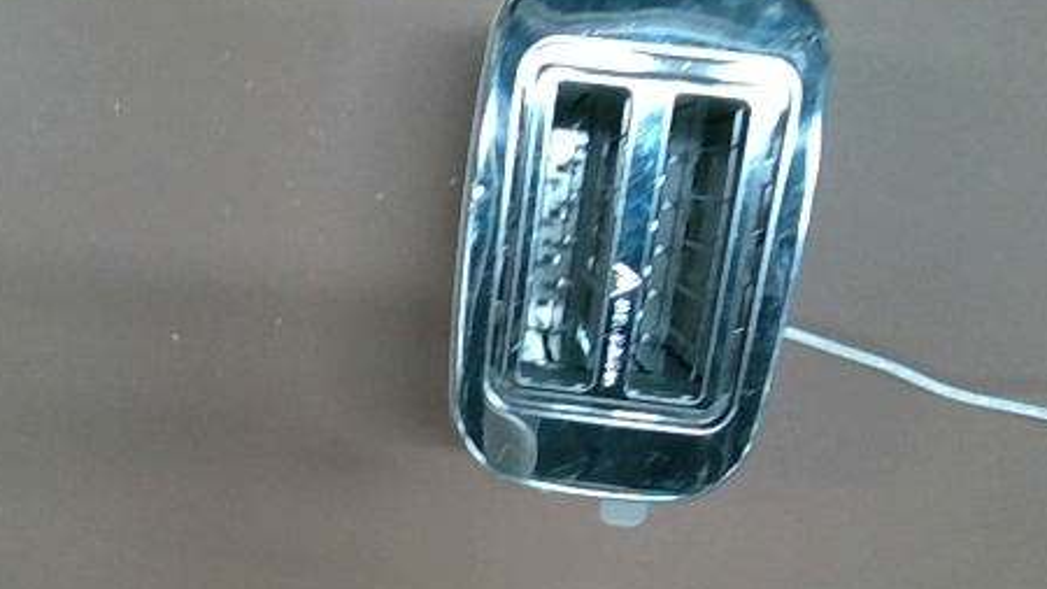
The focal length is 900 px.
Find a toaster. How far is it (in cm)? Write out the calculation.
Pixel: (645, 215)
Edge pixels: (464, 199), (802, 250)
Size in the image = √((802 − 464)² + (250 − 199)²) = 342 px
True size ≈ 15.7 cm
Distance from the camera = focal length × true size ÷ size in the image = 900 × 15.7 ÷ 342 = 41.3 cm
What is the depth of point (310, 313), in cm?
61.4
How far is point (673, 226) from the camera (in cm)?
49.9
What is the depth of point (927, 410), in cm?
60.1
